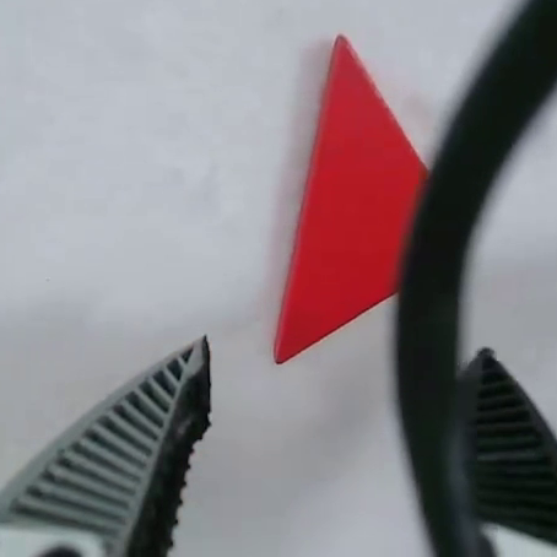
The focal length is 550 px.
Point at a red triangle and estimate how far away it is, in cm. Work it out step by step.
Pixel: (368, 176)
Edge pixels: (304, 198), (410, 219)
Apparent span = √((410 − 304)² + (219 − 198)²) = 108 px
Physical span ≈ 3.1 cm
Depth = focal length × physical span / apparent span = 550 × 3.1 / 108 = 15.8 cm
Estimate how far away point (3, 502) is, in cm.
8.1
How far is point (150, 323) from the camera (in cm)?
17.5
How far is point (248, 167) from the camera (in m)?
0.15
